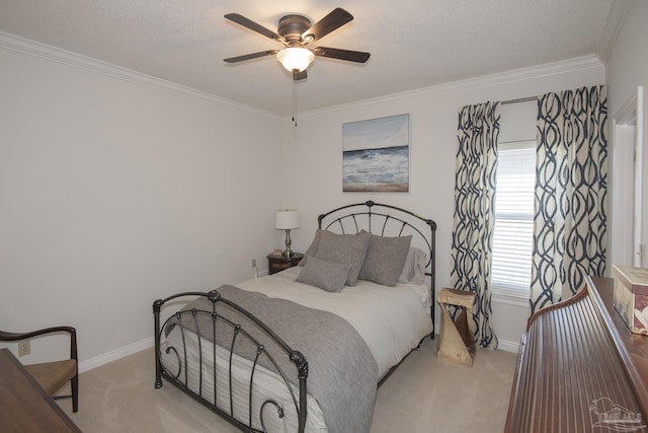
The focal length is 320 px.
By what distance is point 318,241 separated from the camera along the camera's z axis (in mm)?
3660

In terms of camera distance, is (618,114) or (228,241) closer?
(618,114)

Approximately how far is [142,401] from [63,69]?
268 cm

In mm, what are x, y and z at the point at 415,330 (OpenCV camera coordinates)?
(802, 993, 2836)

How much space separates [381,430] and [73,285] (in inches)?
107

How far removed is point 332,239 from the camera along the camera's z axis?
3439mm

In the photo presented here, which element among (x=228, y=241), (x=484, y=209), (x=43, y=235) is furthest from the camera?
(x=228, y=241)

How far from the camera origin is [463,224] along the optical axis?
10.6ft

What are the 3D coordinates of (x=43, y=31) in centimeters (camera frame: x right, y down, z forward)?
(-199, -131, 230)

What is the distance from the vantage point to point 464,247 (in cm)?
323

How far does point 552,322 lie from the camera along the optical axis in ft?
4.46

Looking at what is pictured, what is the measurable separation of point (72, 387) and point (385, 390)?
2254 mm

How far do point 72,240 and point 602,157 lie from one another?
14.3 ft

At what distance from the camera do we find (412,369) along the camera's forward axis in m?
2.86

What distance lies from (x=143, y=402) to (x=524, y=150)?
381 cm

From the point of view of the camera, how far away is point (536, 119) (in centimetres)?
293

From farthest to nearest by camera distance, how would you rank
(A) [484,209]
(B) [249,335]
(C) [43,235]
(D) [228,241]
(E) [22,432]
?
(D) [228,241] > (A) [484,209] > (C) [43,235] > (B) [249,335] > (E) [22,432]

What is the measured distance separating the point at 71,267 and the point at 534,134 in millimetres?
4216

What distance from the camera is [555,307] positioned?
5.04ft

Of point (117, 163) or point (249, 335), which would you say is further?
point (117, 163)

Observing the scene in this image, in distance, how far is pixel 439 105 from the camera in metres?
3.42

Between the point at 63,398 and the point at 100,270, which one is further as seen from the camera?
the point at 100,270

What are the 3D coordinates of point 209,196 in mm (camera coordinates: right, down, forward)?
(-1342, -236, 3783)
